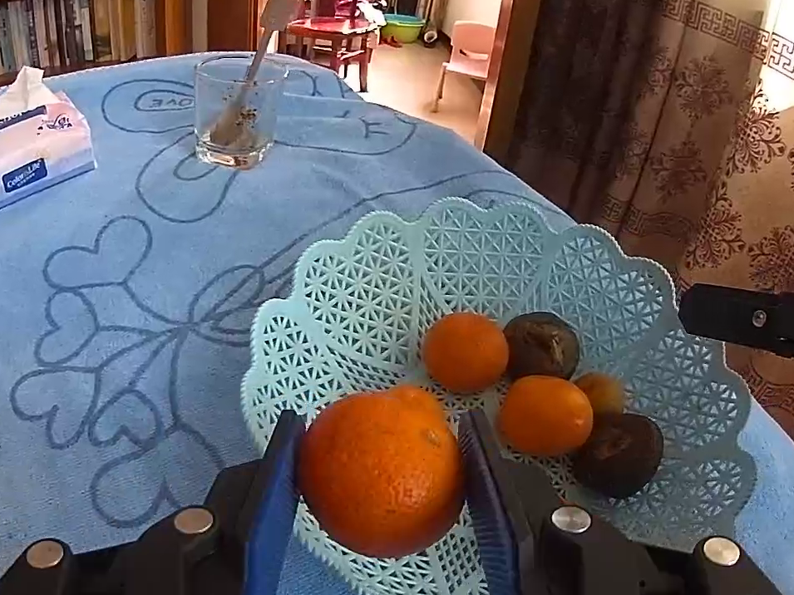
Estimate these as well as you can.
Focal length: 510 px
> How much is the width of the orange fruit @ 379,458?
around 1.4in
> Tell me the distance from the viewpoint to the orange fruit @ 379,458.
around 4.0in
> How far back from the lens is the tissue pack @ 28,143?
around 11.9in
